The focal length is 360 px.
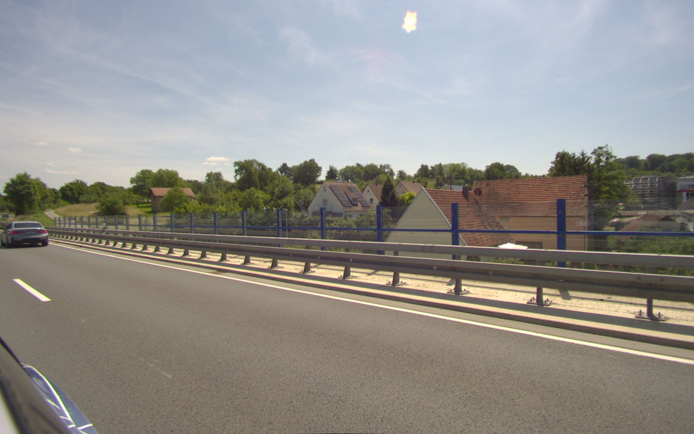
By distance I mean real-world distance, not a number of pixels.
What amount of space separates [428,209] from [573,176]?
29675mm

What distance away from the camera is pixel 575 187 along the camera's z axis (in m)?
49.1

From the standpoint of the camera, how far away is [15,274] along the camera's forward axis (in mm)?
10137

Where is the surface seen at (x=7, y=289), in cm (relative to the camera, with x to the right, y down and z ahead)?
(-719, 155, 777)

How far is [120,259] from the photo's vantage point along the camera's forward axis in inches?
545

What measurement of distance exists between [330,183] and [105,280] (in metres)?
59.2

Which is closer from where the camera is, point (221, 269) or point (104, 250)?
point (221, 269)

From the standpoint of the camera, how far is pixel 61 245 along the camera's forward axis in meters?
22.1

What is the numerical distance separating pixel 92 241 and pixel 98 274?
46.3ft

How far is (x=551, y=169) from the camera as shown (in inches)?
2403

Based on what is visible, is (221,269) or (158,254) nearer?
(221,269)

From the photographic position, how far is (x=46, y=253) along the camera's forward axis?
1689 centimetres

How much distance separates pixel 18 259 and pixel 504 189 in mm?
55577

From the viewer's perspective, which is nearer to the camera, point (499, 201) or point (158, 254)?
point (158, 254)

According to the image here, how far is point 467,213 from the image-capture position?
37.9 m

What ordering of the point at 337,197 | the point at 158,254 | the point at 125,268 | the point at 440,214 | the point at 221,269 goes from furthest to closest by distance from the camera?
the point at 337,197
the point at 440,214
the point at 158,254
the point at 125,268
the point at 221,269

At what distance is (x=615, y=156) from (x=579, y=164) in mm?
17045

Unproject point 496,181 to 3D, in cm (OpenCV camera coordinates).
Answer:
(2432, -524, 5649)

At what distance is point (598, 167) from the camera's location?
230 feet

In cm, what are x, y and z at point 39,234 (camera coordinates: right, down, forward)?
(-1587, 99, 1898)

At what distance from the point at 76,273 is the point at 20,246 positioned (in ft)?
42.2

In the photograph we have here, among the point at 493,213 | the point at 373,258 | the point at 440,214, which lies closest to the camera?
the point at 373,258

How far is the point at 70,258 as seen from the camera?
14258 millimetres
